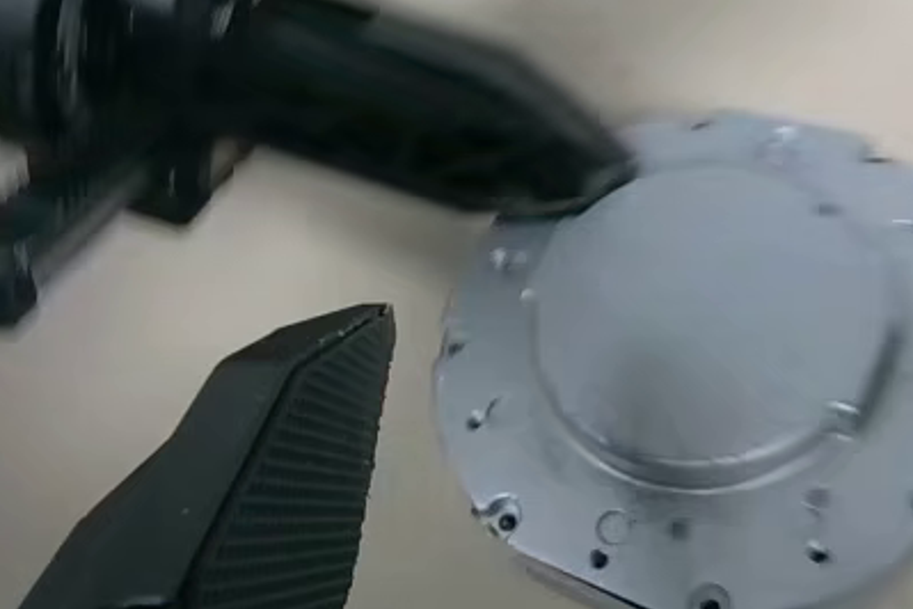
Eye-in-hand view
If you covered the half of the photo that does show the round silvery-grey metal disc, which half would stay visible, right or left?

left

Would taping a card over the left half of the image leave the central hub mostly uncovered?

yes

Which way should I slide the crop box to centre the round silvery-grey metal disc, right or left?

right

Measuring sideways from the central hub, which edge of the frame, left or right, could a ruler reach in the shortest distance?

right

